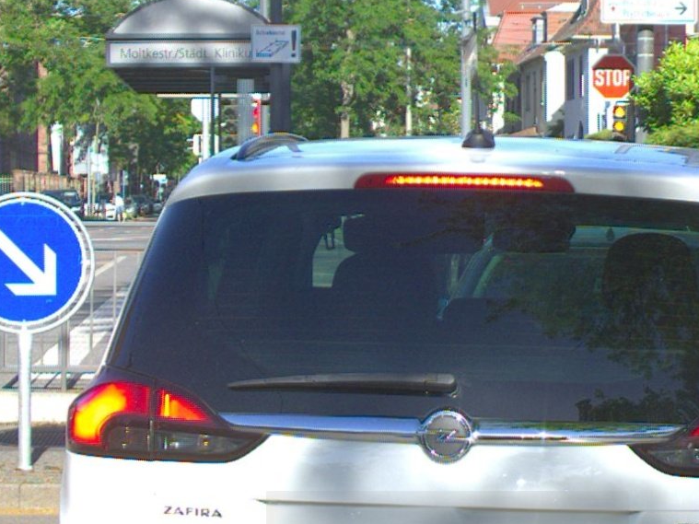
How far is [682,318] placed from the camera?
20.7ft

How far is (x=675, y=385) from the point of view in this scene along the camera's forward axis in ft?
20.7

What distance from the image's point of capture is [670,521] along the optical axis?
6.20 metres

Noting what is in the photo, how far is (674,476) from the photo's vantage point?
630 cm

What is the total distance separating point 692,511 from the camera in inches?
245

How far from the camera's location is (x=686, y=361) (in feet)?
20.2

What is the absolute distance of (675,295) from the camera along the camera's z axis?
6315mm
